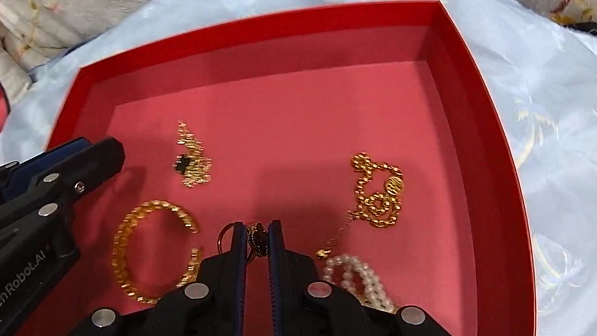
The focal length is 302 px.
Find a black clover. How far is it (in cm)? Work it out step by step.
Pixel: (193, 157)
Edge pixels: (176, 161), (203, 147)
Size in pixels = sqrt((203 - 176)^2 + (161 - 147)^2) = 30 px
Physical size ≈ 1.9 cm
Distance from the camera = focal length * physical size / size in pixels = 302 * 1.9 / 30 = 19.1 cm
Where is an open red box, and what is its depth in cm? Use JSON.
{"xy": [258, 37], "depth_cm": 16.3}
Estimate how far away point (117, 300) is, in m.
0.15
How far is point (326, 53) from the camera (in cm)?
17.0
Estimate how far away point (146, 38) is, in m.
0.26
